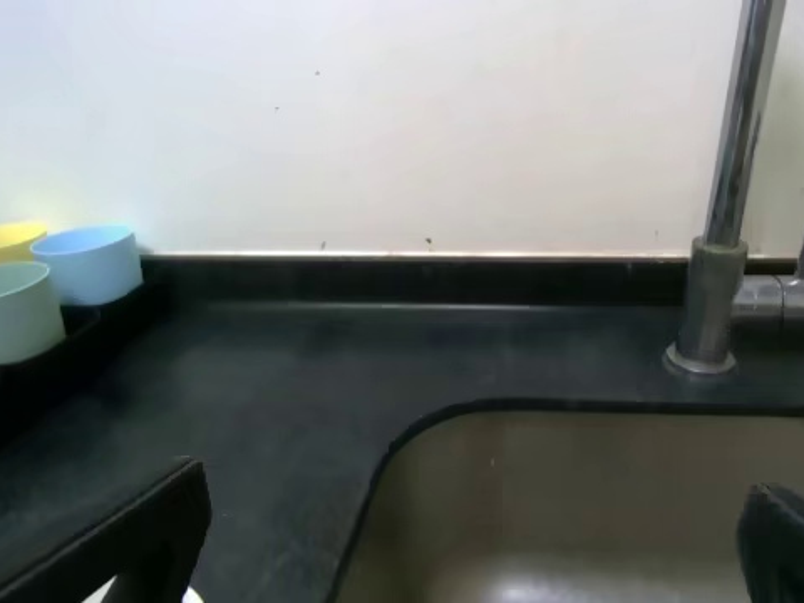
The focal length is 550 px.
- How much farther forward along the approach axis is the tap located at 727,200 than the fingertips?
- About 28.2 cm along the axis.
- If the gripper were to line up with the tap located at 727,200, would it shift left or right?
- Right, judging by the image.
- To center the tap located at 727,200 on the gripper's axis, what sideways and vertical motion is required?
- Move 16.3 cm right and 3.5 cm down.
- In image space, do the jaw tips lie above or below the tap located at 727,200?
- The jaw tips appear below the tap located at 727,200 in the image.
